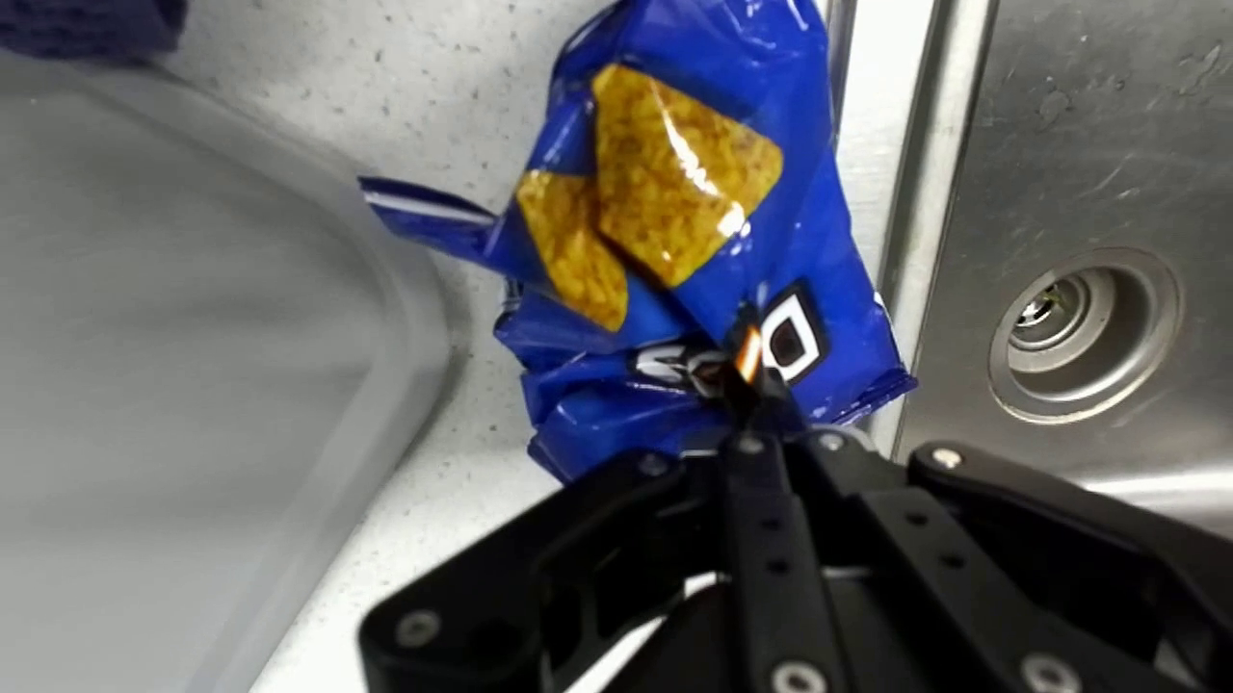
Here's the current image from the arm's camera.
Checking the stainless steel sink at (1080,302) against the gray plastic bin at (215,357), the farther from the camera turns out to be the stainless steel sink.
